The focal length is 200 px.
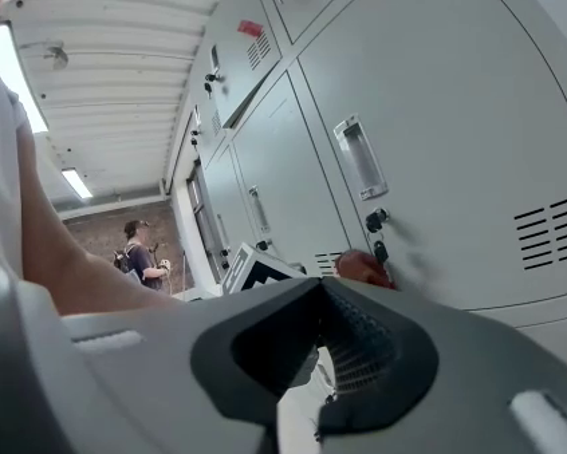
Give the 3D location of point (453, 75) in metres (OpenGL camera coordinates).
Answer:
(0.157, 0.135, -0.112)

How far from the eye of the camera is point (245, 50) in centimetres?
34.3

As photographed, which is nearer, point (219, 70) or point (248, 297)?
point (248, 297)

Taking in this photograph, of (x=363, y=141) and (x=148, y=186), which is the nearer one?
(x=363, y=141)

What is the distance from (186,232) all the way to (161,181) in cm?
121.0

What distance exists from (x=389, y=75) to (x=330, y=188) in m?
0.170

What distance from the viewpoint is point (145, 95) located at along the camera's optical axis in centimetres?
175.5

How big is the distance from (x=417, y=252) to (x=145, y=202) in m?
4.784

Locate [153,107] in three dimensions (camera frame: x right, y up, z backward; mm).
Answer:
(-1613, 1305, -1996)

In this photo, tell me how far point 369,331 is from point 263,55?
0.447 m

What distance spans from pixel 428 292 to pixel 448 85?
23.5 cm

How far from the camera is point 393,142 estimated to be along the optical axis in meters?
0.188

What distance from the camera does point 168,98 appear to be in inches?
76.47

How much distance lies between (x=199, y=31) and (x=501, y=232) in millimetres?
2188

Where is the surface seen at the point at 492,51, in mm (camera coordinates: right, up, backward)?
(180, 145, -74)

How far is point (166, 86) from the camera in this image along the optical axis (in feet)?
5.723

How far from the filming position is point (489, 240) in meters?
0.139

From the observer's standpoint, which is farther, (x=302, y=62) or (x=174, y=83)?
(x=174, y=83)

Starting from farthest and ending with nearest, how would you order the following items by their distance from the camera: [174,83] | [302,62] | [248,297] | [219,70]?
[174,83] → [219,70] → [302,62] → [248,297]

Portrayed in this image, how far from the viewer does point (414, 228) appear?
0.660 ft

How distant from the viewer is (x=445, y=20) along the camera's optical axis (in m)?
0.090

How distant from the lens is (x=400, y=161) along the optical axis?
18.9cm

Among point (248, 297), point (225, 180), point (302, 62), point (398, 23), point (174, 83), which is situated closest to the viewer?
point (248, 297)
